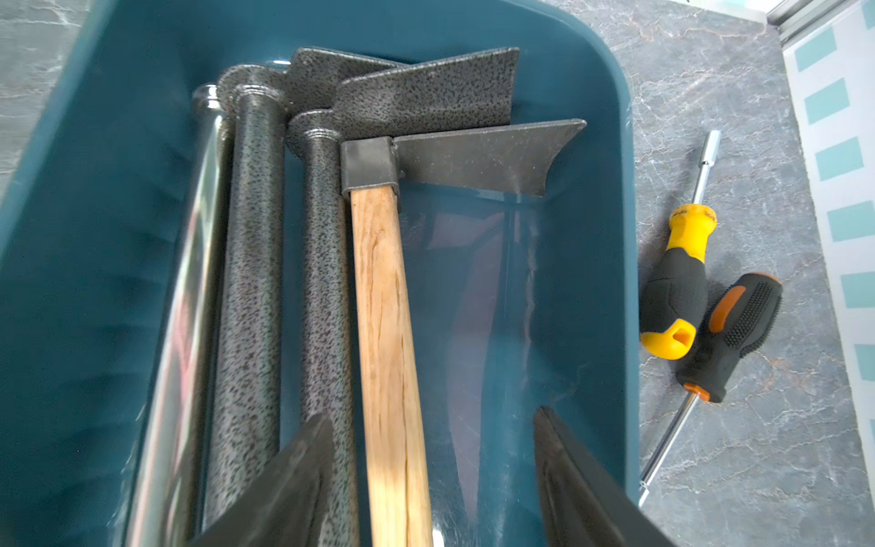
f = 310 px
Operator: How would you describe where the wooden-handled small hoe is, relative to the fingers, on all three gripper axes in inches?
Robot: It needs 0.9 inches to the left, 0.3 inches up and 2.2 inches forward.
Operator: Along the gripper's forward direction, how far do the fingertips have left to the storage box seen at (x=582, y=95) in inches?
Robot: 5.6 inches.
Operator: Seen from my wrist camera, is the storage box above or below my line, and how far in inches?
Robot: Target offset 3.6 inches up.
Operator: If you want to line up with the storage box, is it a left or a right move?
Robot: Looks like right.
